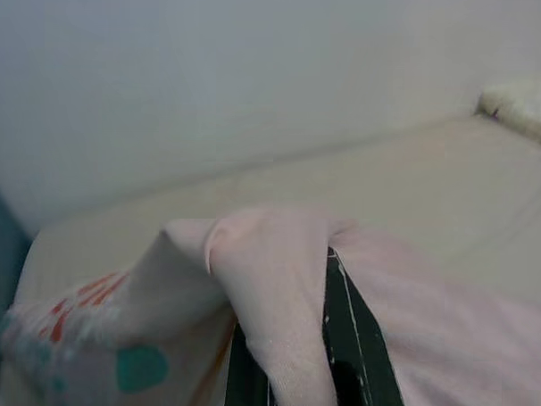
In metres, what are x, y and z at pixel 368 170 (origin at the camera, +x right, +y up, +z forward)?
(0.226, 0.075, 0.834)

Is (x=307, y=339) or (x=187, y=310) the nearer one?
(x=307, y=339)

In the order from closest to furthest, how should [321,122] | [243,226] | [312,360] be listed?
[312,360], [243,226], [321,122]

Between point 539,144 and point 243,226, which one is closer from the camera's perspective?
point 243,226

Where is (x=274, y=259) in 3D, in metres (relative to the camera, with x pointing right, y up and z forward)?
(0.001, -0.012, 0.078)

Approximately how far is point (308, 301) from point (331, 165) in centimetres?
80.2

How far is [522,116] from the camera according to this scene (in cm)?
96.2

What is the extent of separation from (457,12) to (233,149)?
622 millimetres

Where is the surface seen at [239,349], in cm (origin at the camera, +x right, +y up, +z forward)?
(-0.6, -2.8, 6.9)

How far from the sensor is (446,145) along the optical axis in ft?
3.013

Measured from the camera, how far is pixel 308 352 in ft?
0.218

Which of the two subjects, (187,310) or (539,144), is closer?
(187,310)

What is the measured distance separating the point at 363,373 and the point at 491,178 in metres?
0.898

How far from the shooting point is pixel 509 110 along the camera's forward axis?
99.3 centimetres

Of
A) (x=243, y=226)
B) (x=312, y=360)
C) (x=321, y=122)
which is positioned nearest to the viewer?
(x=312, y=360)

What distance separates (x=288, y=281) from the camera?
74 mm

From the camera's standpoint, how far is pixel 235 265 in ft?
0.251

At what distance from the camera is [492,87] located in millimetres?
1040

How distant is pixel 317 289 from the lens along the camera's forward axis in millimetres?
75

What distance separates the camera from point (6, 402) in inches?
17.80

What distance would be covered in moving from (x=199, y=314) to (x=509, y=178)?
3.000 ft

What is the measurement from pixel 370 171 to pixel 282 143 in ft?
0.705
